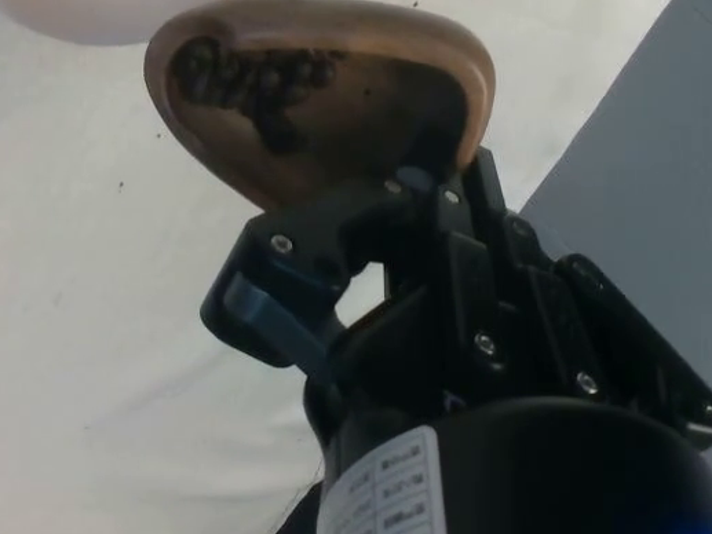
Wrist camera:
How much distance lies between the point at (50, 425) and the point at (707, 329), point to point? Give it in inches.
38.3

does the point at (178, 533) sit closer to the lens than the point at (707, 329) does
Answer yes or no.
yes

What distance separates the point at (613, 109) from the camera? Give it in inches.
49.7

What's the camera's distance to the point at (103, 282)? Give it in inches.
19.0

How much more remote from the camera is the point at (676, 317) than the point at (288, 512)? Give it in inches.
9.5

